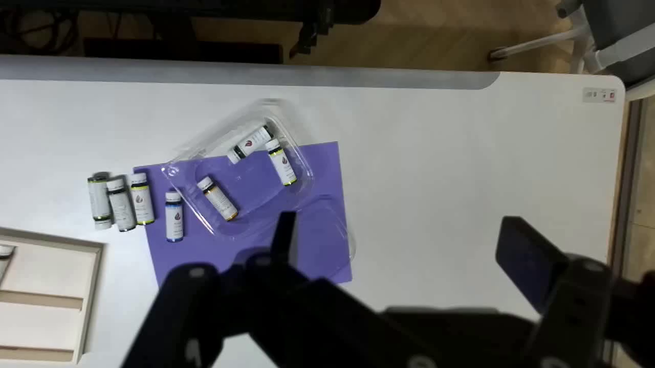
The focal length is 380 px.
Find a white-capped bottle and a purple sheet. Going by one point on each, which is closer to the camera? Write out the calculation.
White-capped bottle: pixel (219, 200), depth ≈ 59.3 cm
Purple sheet: pixel (324, 253), depth ≈ 67.6 cm
Compare the depths: 59.3 < 67.6
Closer: white-capped bottle
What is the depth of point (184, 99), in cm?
58.4
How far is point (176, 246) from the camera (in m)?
0.610
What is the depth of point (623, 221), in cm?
149.7
